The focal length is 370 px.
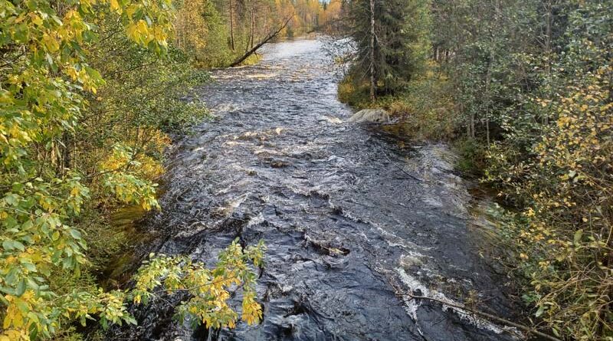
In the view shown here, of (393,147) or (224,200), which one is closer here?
(224,200)

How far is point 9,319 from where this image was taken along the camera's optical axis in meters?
2.63

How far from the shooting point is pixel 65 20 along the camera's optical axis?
120 inches

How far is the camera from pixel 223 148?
16.2 meters

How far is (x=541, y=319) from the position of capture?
272 inches

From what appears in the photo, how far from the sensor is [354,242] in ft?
31.4

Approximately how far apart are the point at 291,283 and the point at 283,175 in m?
6.01

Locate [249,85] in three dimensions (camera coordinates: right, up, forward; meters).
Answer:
(-4.60, 6.85, 29.72)

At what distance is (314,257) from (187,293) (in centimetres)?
300

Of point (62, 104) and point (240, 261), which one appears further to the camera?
point (240, 261)

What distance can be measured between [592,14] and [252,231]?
29.7 ft

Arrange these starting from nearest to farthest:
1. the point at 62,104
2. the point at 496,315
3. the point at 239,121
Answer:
the point at 62,104
the point at 496,315
the point at 239,121

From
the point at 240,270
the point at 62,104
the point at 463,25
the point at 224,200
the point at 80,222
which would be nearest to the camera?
the point at 62,104

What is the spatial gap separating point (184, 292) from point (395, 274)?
15.0 ft

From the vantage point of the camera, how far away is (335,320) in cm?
709

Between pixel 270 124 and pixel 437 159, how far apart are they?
29.0ft

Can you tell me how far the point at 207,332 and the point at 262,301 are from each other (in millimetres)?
1239

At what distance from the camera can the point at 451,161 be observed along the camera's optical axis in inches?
583

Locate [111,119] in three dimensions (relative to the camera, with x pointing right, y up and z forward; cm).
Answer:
(-492, 128, 931)

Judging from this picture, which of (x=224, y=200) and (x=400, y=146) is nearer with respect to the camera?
(x=224, y=200)

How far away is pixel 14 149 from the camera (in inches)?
126

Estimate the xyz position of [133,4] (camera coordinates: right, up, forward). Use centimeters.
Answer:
(-145, 139, 310)

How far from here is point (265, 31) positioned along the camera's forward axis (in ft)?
191
